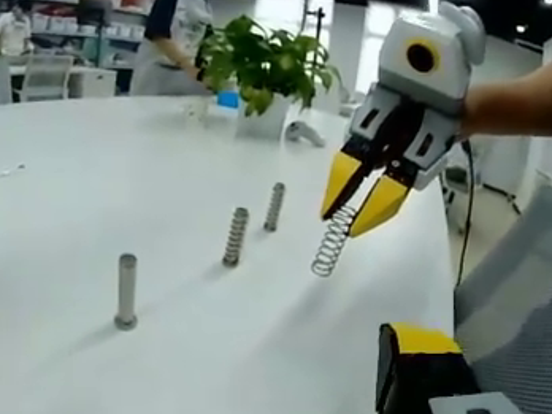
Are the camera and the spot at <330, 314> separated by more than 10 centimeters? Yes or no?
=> yes
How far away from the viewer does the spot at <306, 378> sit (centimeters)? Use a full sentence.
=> The distance between the lens and the spot at <306, 378> is 21.0 centimeters.
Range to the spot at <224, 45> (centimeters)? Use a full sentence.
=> The spot at <224, 45> is at a depth of 82.1 centimeters.
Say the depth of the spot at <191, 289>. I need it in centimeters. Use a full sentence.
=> The z-distance from the camera to the spot at <191, 289> is 27.0 centimeters.
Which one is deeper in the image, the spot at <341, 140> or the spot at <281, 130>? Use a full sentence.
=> Out of the spot at <281, 130> and the spot at <341, 140>, the one further from the camera is the spot at <341, 140>.
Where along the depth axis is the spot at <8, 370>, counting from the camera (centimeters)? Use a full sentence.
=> The spot at <8, 370> sits 13.7 centimeters from the camera.
